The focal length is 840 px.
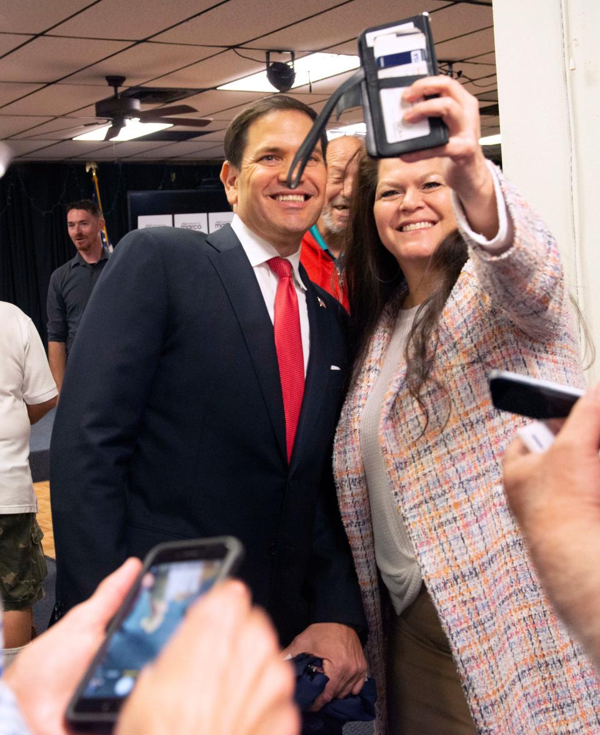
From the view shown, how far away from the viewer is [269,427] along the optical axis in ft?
5.23

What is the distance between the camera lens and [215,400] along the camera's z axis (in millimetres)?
1574

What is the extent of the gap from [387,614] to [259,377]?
58cm

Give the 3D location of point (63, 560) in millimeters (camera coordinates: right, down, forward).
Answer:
(-449, 367, 1590)

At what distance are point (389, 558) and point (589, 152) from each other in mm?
1078

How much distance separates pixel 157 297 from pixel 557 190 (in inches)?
41.5

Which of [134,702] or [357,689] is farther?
[357,689]

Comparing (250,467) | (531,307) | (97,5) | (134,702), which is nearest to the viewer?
(134,702)

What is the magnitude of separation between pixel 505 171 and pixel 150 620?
1773 mm

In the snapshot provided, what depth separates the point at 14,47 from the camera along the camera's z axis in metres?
5.68

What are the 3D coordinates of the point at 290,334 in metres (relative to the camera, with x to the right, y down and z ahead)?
(-0.02, -0.07, 1.70)

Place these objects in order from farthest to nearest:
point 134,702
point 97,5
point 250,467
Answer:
point 97,5, point 250,467, point 134,702

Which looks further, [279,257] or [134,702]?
[279,257]

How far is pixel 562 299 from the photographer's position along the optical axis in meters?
1.33

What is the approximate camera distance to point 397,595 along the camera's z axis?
1.61 meters

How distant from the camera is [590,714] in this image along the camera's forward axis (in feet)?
4.39

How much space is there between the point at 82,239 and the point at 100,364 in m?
4.93

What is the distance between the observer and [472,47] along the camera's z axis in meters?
6.45

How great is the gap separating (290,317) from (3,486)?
5.76 ft

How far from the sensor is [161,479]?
62.3 inches

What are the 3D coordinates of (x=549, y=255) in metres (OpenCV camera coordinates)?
(0.38, -0.17, 1.27)

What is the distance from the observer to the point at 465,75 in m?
7.49

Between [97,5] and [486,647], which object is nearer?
[486,647]
